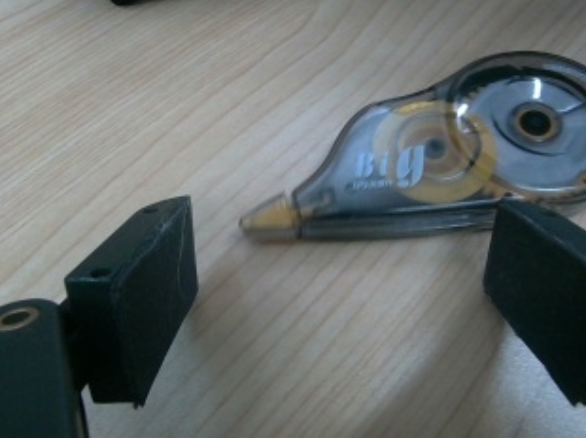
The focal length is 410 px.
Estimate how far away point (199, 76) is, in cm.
13.6
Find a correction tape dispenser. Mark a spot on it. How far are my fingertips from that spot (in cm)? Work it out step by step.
Where the fingertips would meet: pixel (341, 235), depth ≈ 11.2 cm
Correction tape dispenser: pixel (517, 131), depth ≈ 10.6 cm
Forward = object depth - fingertip depth = 10.6 - 11.2 = -0.6 cm
Right of the fingertips ≈ 4.5 cm
Down from the fingertips ≈ -2.7 cm
Straight-line distance = √(forward² + right² + down²) = √((-0.6)² + 4.5² + (-2.7)²) = 5.3 cm
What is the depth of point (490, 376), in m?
0.093
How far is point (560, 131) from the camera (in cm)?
10.5
